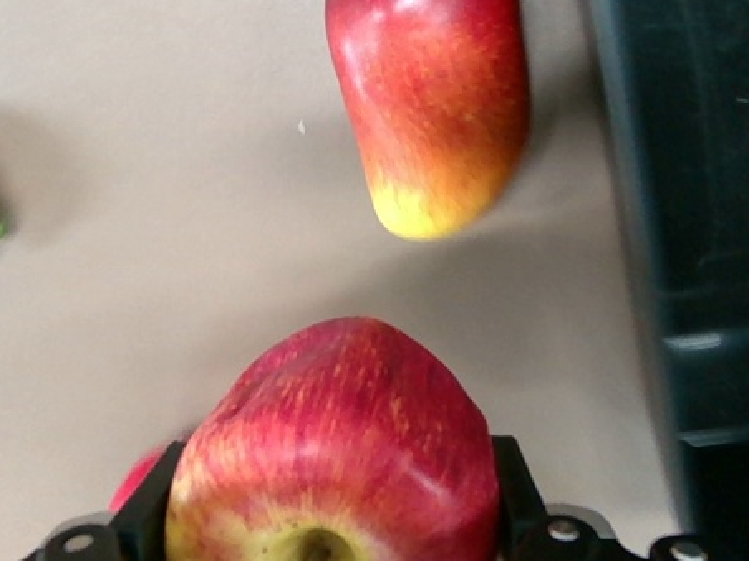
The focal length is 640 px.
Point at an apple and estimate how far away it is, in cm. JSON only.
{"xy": [333, 489], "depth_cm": 12.1}
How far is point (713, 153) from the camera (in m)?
0.239
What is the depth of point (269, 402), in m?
0.131
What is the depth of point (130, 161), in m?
0.274
